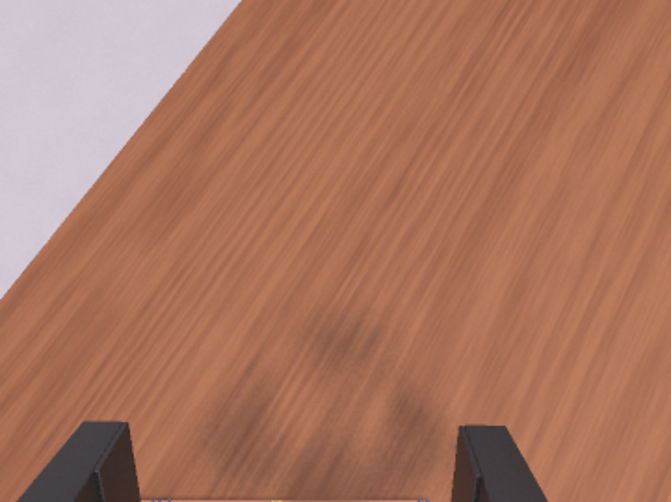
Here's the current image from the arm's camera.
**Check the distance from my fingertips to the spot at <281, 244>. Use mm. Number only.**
361

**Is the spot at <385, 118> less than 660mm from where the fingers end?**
Yes

